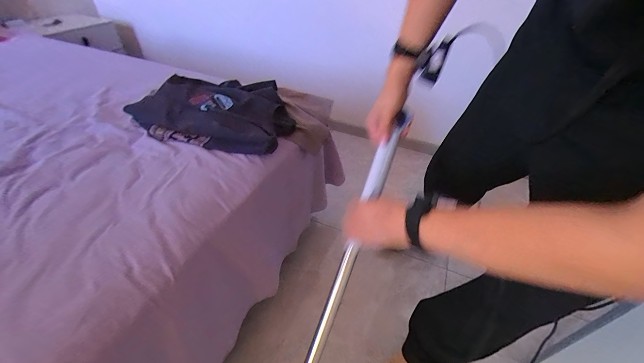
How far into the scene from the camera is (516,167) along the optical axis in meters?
0.472

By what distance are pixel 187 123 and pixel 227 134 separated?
0.342 feet

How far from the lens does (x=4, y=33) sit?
1.365 metres

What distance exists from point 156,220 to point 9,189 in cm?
28.6

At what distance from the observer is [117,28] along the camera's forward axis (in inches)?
74.35

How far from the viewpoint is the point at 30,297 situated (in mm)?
390

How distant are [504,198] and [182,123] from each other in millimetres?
845

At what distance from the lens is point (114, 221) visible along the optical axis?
50.2cm

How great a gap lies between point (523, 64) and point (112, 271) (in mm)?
749

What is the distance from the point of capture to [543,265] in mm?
218

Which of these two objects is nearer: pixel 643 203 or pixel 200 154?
pixel 643 203

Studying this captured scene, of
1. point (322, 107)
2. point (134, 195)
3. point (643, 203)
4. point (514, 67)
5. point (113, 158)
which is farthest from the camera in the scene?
point (322, 107)

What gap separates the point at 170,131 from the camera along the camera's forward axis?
688mm

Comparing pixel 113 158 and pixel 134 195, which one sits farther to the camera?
pixel 113 158

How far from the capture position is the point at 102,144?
2.186 ft

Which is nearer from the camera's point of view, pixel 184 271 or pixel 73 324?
pixel 73 324

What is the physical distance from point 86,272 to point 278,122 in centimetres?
50.2

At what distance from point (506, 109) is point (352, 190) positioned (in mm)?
986

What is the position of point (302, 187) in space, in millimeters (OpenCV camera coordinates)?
(-63, 20, 902)

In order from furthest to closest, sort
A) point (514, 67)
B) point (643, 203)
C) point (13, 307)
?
point (514, 67) → point (13, 307) → point (643, 203)

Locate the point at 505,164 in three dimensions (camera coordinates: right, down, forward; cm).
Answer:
(33.0, -3.0, 49.6)

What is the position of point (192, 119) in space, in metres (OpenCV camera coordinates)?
(-0.334, -0.160, 0.711)

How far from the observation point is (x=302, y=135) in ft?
2.648
